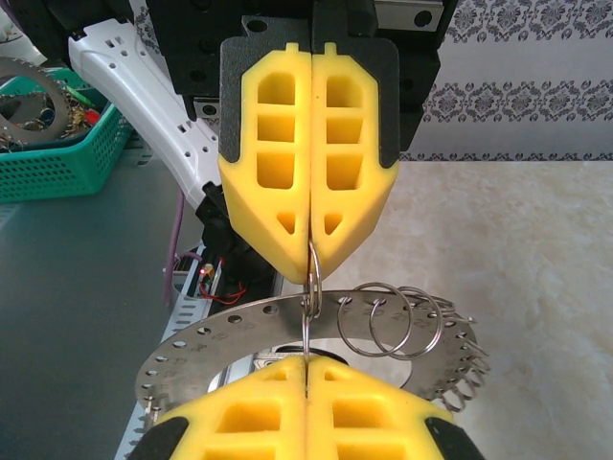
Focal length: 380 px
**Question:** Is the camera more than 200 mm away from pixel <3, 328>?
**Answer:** Yes.

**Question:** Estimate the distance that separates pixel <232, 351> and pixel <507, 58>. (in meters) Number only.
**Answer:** 0.643

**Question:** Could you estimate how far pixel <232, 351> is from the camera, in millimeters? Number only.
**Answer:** 130

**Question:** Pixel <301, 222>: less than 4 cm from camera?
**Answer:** No.

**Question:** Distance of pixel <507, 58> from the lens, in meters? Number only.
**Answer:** 0.579

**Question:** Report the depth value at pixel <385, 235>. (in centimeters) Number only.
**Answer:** 52.3

